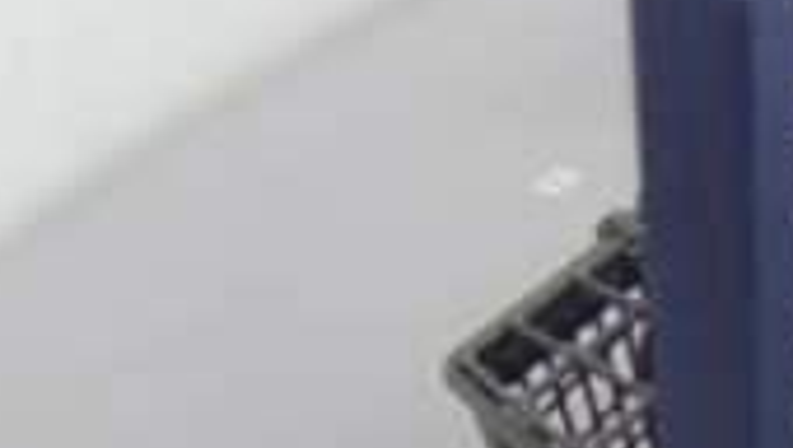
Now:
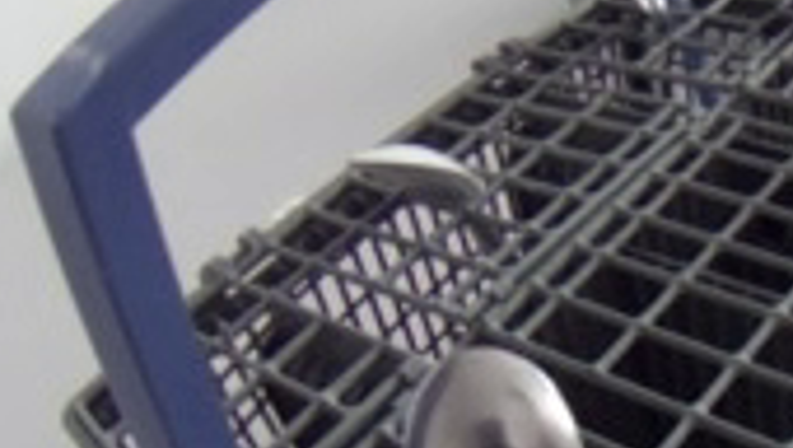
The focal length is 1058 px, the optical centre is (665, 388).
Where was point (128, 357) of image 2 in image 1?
[741, 300]
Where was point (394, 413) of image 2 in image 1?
out of view
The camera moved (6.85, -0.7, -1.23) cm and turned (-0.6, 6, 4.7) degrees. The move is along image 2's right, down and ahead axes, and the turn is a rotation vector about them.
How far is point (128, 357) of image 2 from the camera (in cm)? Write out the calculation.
Same point in image 1: (741, 300)
Lens distortion: too large to triangulate
Estimated depth ≈ 13.1 cm
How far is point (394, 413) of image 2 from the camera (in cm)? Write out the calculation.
Same point in image 1: out of view, so can't triangulate
Estimated depth ≈ 19.0 cm
